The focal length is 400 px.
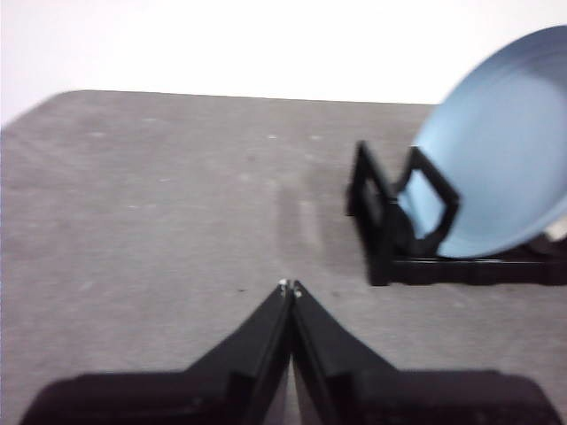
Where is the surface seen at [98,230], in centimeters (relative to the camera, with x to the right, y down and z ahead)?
(-17.2, 1.6, 36.3)

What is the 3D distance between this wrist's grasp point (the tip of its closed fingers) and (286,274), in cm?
19.8

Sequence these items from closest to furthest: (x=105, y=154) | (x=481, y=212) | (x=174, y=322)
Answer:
1. (x=174, y=322)
2. (x=481, y=212)
3. (x=105, y=154)

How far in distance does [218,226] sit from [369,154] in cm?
15.6

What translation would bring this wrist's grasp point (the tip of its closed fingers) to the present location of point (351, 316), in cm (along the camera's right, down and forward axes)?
(4.5, 4.9, 16.3)

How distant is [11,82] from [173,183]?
483 mm

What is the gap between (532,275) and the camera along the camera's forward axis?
33.9 cm

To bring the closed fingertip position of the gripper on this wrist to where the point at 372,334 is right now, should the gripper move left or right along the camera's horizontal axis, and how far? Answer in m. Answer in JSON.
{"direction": "right", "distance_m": 0.058}

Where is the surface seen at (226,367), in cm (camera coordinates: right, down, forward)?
(-1.2, 3.0, 7.9)

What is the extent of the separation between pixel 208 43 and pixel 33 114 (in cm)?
30.3

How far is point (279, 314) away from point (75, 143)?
0.511 m

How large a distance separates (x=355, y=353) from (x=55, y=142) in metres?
0.550

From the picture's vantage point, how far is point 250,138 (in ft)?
1.894

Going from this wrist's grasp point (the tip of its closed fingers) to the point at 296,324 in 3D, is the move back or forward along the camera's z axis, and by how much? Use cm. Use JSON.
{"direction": "back", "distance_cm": 3.0}

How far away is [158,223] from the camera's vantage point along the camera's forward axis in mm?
379

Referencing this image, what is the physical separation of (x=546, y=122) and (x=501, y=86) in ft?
0.250

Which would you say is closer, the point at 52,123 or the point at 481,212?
the point at 481,212

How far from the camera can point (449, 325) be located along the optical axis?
11.61 inches

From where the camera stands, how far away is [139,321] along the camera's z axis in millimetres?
277

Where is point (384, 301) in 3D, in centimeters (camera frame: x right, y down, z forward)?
(7.3, 6.9, 31.2)

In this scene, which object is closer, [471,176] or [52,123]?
[471,176]

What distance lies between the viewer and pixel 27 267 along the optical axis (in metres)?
0.315

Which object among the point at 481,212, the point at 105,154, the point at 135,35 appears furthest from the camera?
the point at 135,35

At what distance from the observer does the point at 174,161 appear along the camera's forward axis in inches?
19.47

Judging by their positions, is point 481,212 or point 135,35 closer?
point 481,212

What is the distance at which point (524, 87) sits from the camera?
35.0 cm

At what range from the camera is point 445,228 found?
314 millimetres
